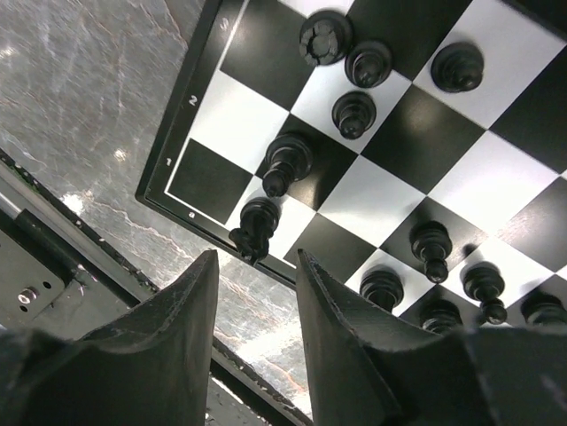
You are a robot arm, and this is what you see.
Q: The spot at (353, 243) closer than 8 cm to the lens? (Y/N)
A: N
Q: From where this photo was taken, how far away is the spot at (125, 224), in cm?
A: 21.6 cm
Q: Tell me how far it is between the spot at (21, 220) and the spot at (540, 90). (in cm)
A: 27.2 cm
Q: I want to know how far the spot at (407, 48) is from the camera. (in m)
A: 0.130 m
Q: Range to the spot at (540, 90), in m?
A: 0.129 m
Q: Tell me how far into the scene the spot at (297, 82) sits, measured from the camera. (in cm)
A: 14.2 cm
